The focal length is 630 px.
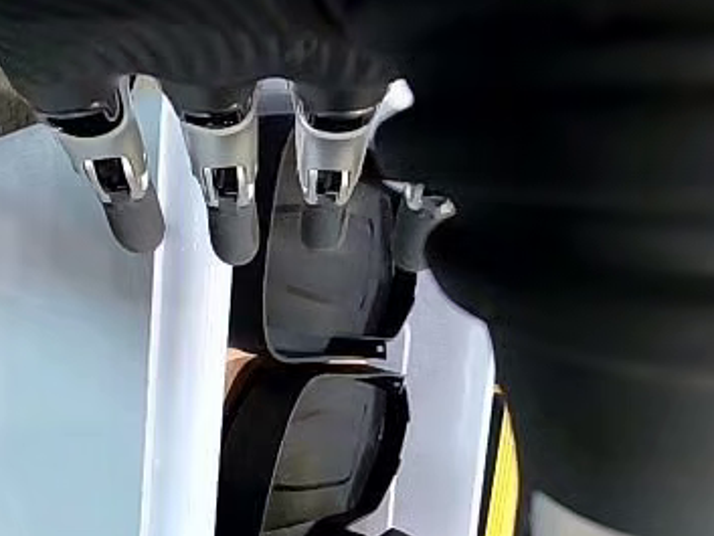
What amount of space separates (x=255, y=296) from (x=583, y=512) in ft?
0.86

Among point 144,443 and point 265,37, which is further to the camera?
point 144,443

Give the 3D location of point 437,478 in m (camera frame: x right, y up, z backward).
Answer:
(0.075, -0.193, -0.569)

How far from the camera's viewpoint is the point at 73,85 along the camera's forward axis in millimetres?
108

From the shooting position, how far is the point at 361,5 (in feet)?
0.22

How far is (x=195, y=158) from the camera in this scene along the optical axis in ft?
0.53

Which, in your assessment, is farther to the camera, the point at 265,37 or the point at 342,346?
the point at 342,346

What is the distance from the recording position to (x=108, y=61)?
9.2 cm

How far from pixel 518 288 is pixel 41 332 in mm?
289

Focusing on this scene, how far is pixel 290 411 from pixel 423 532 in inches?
11.47

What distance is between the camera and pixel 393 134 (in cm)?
7.3

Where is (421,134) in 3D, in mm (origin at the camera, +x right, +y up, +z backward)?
(6, 13, -67)

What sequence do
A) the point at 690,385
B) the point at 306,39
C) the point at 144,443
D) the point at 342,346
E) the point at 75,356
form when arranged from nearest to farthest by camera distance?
the point at 690,385, the point at 306,39, the point at 144,443, the point at 75,356, the point at 342,346

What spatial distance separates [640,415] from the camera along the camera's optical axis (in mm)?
56

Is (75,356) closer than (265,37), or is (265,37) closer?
(265,37)

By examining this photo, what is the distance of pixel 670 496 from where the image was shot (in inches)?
2.24

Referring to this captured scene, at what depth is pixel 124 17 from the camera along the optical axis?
0.08m

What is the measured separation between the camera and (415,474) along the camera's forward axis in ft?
1.88

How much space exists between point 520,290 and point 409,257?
0.384 ft

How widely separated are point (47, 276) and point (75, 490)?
4.13 inches

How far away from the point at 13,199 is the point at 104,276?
0.09 metres

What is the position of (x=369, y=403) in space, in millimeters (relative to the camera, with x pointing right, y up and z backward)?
(10, -108, -496)

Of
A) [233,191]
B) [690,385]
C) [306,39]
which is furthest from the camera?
[233,191]
